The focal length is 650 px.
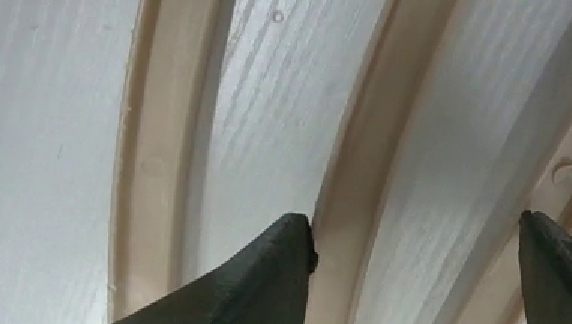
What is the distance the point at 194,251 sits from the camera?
6.86 inches

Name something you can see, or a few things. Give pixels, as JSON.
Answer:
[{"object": "hanger bar", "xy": [365, 165]}]

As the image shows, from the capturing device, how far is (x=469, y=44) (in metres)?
0.14

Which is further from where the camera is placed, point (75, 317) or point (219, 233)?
point (75, 317)

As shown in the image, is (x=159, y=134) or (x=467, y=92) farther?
(x=159, y=134)

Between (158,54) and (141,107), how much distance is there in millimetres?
14

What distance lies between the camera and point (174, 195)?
0.17m

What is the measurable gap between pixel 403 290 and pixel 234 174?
5.1cm

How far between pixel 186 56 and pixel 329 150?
39 mm

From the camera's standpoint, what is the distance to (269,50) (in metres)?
0.15

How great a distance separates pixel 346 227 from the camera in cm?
16.1

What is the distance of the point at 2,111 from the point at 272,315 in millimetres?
96

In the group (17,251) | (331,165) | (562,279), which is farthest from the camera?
(17,251)

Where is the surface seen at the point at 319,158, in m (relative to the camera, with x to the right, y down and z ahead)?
(0.008, -0.001, 0.157)

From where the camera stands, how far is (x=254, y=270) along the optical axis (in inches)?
4.26

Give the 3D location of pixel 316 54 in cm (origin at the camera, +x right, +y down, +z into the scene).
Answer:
(0.7, -2.4, 14.8)

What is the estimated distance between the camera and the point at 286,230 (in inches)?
5.17

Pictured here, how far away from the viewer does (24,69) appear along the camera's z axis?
0.548 ft
